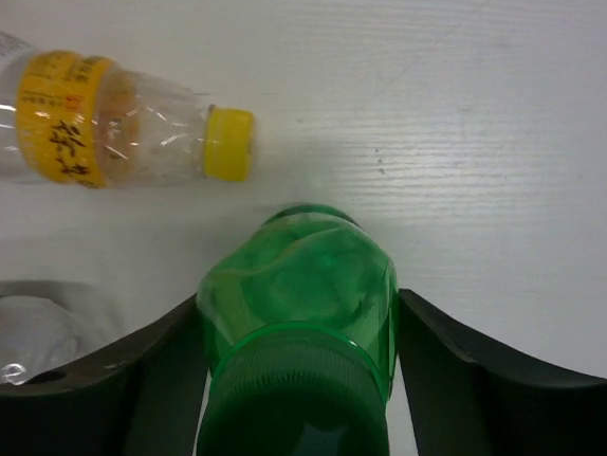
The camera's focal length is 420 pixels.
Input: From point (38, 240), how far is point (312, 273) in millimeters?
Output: 178mm
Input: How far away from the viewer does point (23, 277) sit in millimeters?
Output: 221mm
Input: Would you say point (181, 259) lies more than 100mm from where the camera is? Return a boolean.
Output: true
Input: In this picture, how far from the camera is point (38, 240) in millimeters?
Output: 219mm
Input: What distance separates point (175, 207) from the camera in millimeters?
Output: 215mm
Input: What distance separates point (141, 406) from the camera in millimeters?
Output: 83mm
